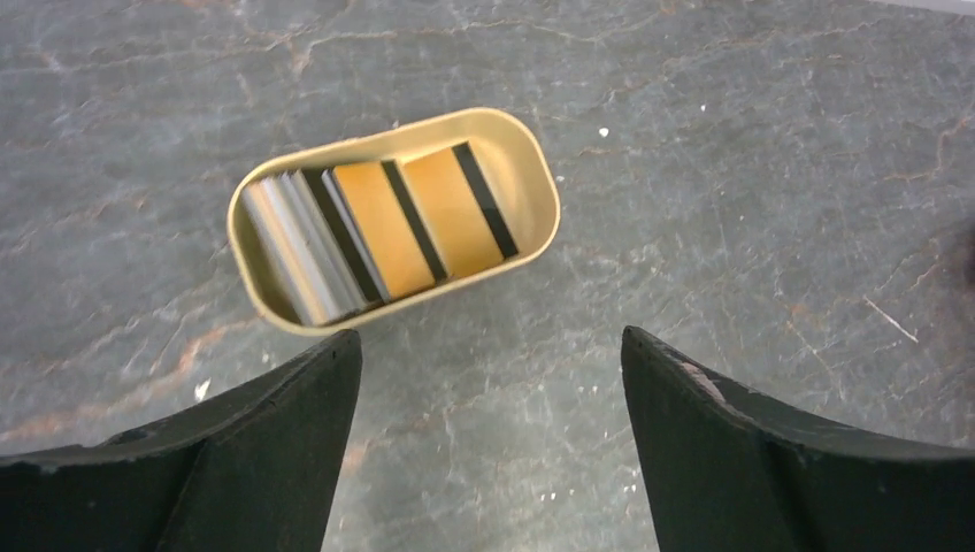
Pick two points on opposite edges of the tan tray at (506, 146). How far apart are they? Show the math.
True size ≈ 19.1 cm
Edges: (239, 267), (547, 165)
Size in the image = √((547 - 239)² + (267 - 165)²) = 324 px
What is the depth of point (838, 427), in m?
0.080
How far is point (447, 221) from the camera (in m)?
0.334
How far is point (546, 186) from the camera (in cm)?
32.0
